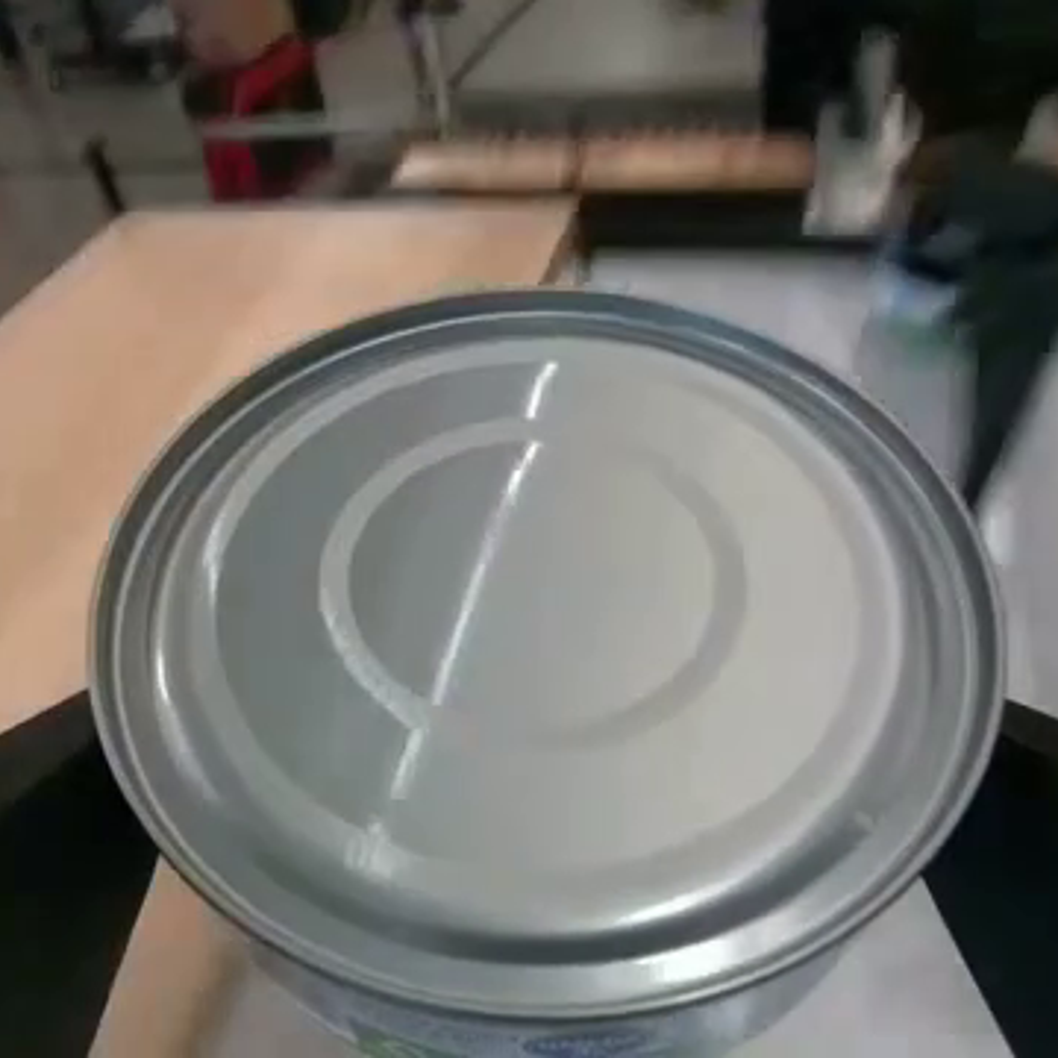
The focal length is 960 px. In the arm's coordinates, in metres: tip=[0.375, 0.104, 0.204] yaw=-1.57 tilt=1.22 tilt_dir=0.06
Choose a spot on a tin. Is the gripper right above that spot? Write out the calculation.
Tin: pixel (548, 653)
Spot straight below the gripper: (534, 704)
Error right in the picture ≈ 0.003 m
Error up in the picture ≈ -0.011 m, after correcting for the viewing angle (in raw pixels, the point is above the landing spot)
Picture right, in the arm's axes = (cos(yaw), sin(yaw)) = (cos(-1.57), sin(-1.57)) = (0.001, -1.000)
Picture up, in the arm's axes = (-sin(yaw), cos(yaw)) = (1.000, 0.001)
Move = error right × picture right + error up × picture up = 0.003 × (0.001, -1.000) + (-0.011) × (1.000, 0.001) = (-0.011, -0.003) m
New position = tip + move = (0.375, 0.104) + (-0.011, -0.003) = (0.364, 0.101) m
Distance to move = √((-0.011)² + (-0.003)²) = 0.011 m
Lined up (within 0.02 m)? 0.011 < 0.02, so yes
